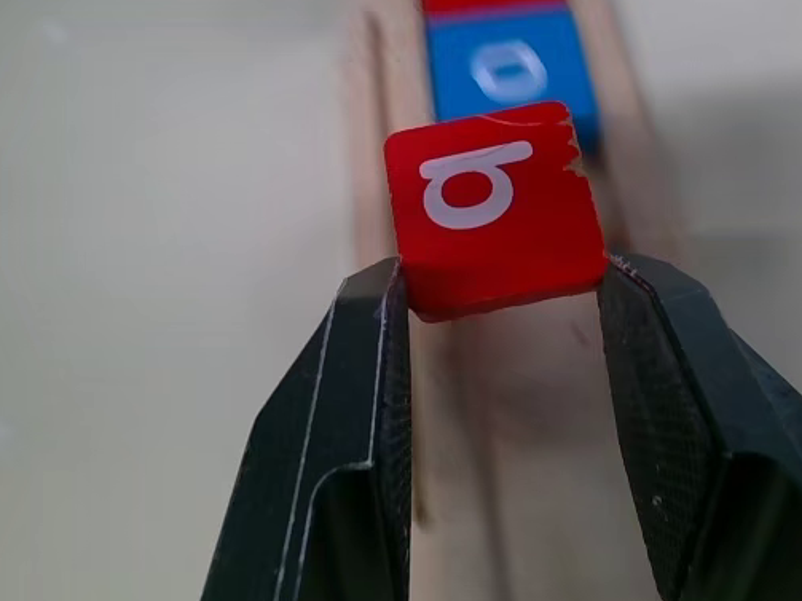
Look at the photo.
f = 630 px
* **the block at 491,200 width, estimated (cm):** 3.2
